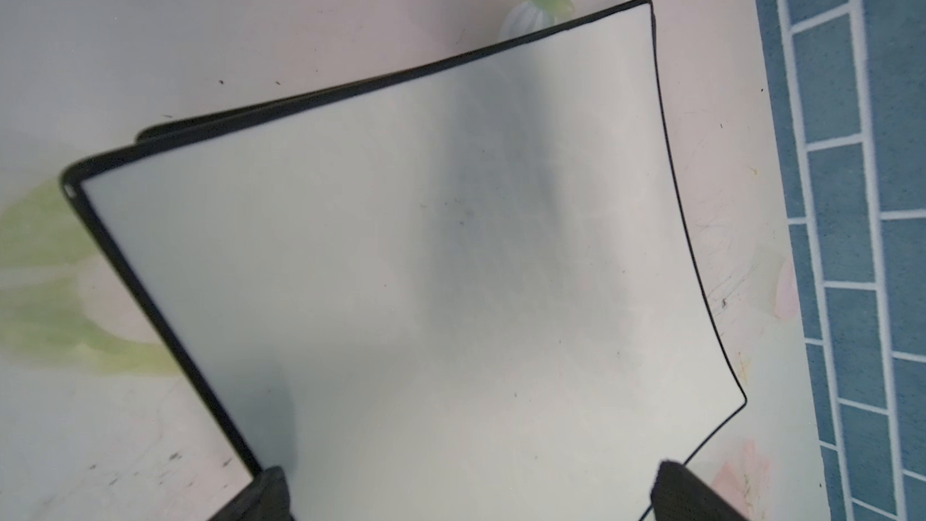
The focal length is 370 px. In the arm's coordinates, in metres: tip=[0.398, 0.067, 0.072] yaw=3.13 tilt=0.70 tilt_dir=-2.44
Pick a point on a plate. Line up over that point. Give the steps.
Plate: pixel (471, 246)
Going straight down, the gripper lands at: (396, 415)
Error right in the picture: about 0.033 m
Error up in the picture: about 0.055 m
Picture right, in the arm's axes = (cos(yaw), sin(yaw)) = (cos(3.13), sin(3.13)) = (-1.000, 0.012)
Picture up, in the arm's axes = (-sin(yaw), cos(yaw)) = (-0.012, -1.000)
Move = error right * picture right + error up * picture up = 0.033 * (-1.000, 0.012) + 0.055 * (-0.012, -1.000) = (-0.034, -0.055) m
Target = tip + move = (0.398, 0.067) + (-0.034, -0.055) = (0.364, 0.012) m
Length of the move = sqrt((-0.034)^2 + (-0.055)^2) = 0.065 m
Lined up before the move (within 0.02 m)? 0.065 >= 0.02, so no
